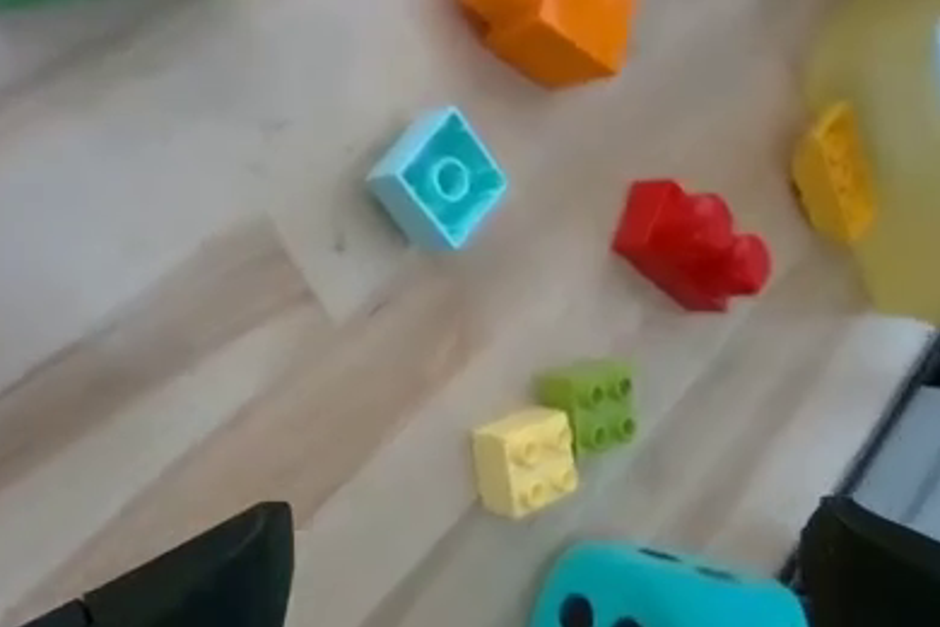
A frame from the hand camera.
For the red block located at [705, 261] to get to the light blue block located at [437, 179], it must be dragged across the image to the left.
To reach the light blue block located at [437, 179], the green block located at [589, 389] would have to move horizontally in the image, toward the left.
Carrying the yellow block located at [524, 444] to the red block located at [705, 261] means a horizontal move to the right in the frame.
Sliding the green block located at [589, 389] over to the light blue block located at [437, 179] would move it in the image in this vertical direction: up.
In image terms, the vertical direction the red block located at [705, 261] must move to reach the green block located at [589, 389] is down.
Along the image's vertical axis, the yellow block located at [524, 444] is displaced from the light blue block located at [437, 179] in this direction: down.
